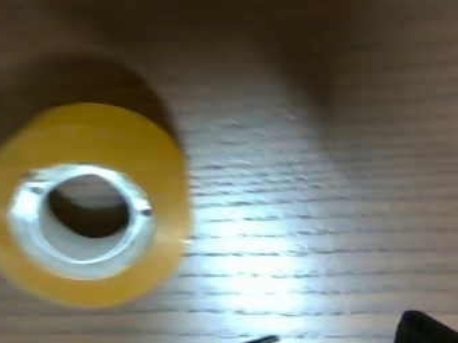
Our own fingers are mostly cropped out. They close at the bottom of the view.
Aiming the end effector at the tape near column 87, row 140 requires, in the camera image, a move up.
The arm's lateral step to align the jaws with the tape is 21 mm left.
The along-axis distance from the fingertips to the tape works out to 26 mm.
